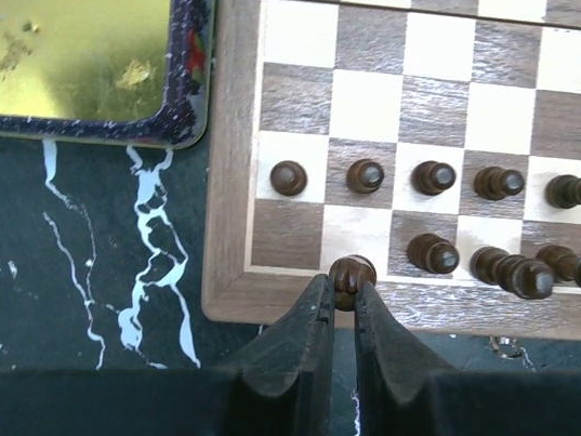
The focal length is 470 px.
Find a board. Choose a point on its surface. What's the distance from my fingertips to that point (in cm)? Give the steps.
Where the fingertips would meet: pixel (343, 289), depth ≈ 14.9 cm
Board: pixel (351, 82), depth ≈ 20.5 cm
Forward = object depth − fingertip depth = 20.5 − 14.9 = 5.6 cm
Right of the fingertips ≈ 0.3 cm
Down from the fingertips ≈ -8.4 cm
Distance = √(forward² + right² + down²) = √(5.6² + 0.3² + (-8.4)²) = 10.1 cm
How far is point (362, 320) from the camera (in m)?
0.105
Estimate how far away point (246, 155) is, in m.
0.205
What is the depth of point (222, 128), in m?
0.203
